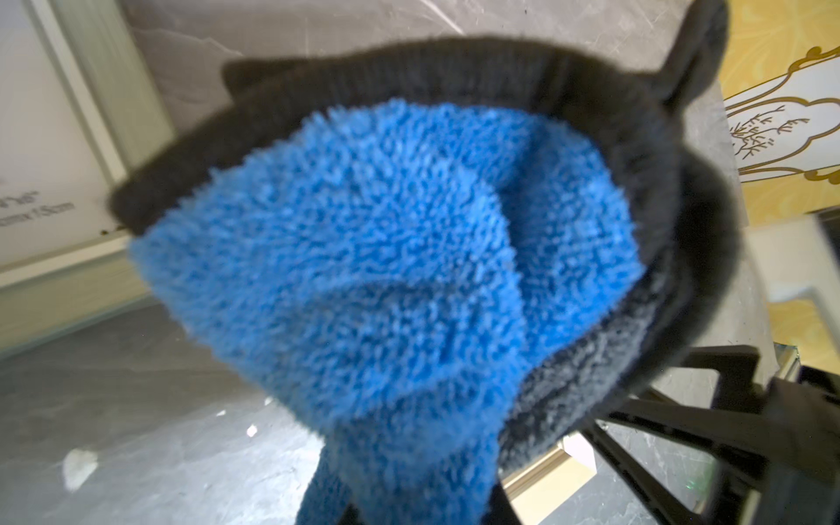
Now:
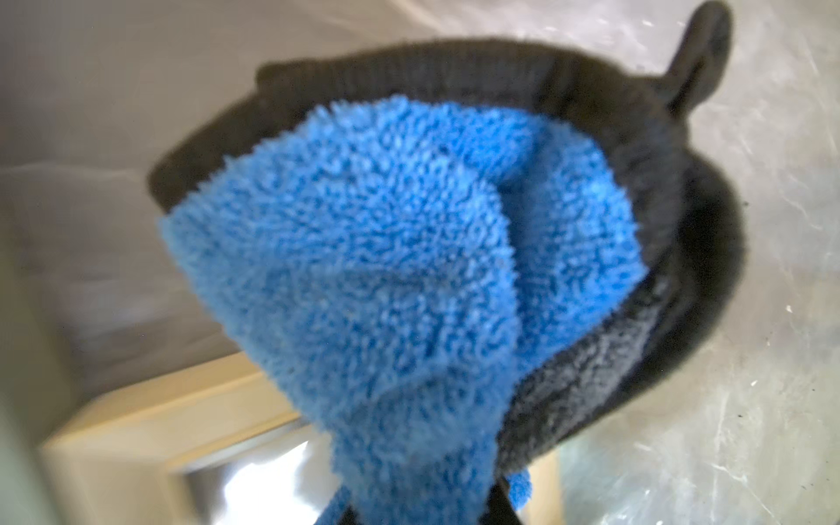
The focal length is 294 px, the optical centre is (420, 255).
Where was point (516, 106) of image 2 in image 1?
moved
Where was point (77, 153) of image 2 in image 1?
[174, 23]
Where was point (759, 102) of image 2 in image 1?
[604, 42]
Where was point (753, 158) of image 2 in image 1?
hidden
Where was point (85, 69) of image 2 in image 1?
out of view
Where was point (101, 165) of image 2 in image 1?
[188, 31]
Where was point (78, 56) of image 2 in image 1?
out of view
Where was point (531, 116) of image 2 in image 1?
moved
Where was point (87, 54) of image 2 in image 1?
out of view
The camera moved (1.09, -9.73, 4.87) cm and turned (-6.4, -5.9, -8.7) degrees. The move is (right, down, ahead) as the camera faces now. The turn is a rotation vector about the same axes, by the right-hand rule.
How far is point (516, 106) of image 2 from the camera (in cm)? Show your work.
Same point in image 1: it moved, so can't triangulate
Estimated depth: about 5.3 cm
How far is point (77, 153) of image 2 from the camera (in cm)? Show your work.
Same point in image 1: (174, 23)
Lens distortion: small, but non-square pixels can throw off triangulation
Estimated depth: about 7.5 cm
